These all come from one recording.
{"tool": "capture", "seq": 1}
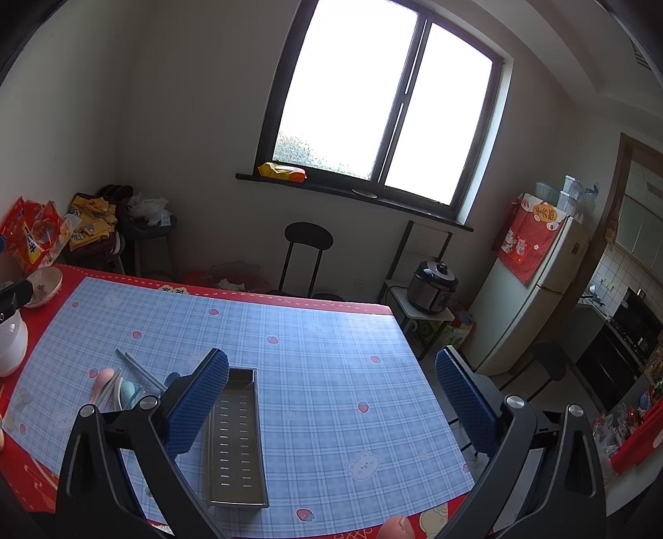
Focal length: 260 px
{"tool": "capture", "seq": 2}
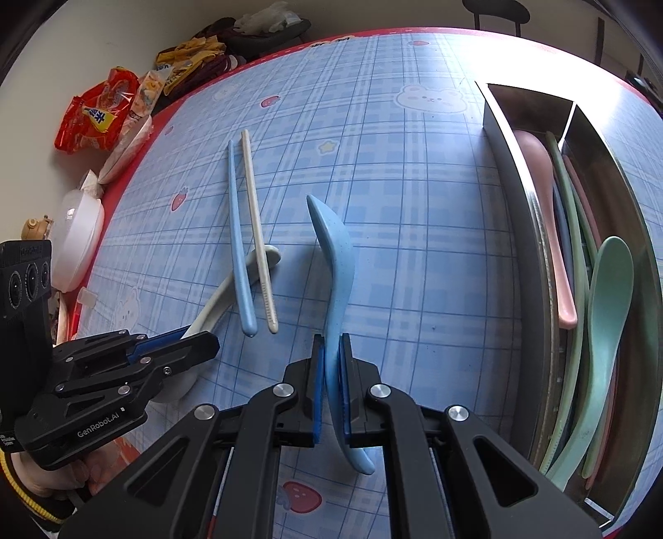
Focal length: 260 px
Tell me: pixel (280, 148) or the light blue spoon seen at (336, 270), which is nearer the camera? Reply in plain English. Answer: The nearer one is the light blue spoon seen at (336, 270).
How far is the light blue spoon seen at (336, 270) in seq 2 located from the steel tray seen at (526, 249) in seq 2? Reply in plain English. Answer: About 0.10 m.
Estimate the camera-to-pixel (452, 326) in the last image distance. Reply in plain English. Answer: 0.12 m.
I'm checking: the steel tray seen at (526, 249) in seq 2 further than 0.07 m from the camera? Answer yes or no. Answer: yes
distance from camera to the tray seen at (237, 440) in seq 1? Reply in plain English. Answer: Around 0.37 m.
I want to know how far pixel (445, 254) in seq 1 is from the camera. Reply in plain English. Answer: 1.72 m, roughly.
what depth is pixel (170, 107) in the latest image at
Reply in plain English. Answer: About 0.45 m.
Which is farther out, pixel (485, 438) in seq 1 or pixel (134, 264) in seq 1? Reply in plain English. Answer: Pixel (134, 264) in seq 1 is more distant.
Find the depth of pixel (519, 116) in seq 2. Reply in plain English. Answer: It's 0.13 m away.
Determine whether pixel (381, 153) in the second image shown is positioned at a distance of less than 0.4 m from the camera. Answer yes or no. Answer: yes
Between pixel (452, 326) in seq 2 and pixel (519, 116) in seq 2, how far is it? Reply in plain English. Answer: It's about 0.17 m.
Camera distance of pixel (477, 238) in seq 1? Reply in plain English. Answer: I'd estimate 1.70 m.
